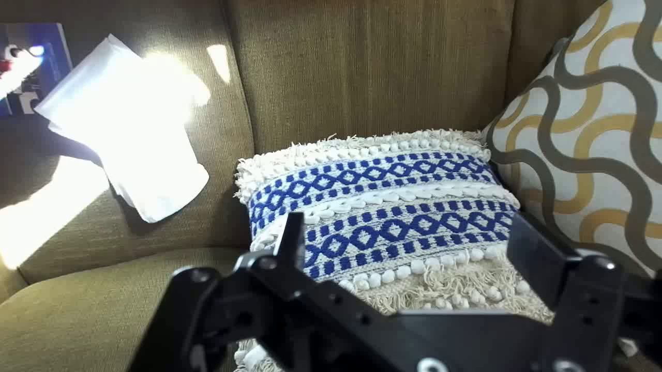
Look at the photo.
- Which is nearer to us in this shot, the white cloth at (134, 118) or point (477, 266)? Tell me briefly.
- Point (477, 266) is nearer.
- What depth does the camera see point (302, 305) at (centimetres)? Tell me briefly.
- Roughly 9.0 centimeters from the viewpoint.
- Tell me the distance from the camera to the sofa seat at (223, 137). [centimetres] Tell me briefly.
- About 75.3 centimeters from the camera.
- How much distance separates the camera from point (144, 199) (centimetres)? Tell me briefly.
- Depth: 74.5 centimeters.
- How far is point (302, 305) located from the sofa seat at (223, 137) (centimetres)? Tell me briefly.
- Best guess: 70.7 centimeters.
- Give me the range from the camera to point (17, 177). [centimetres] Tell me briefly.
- 74.2 centimeters or so.
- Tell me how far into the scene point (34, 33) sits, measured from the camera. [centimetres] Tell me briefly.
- Looks like 66.0 centimeters.
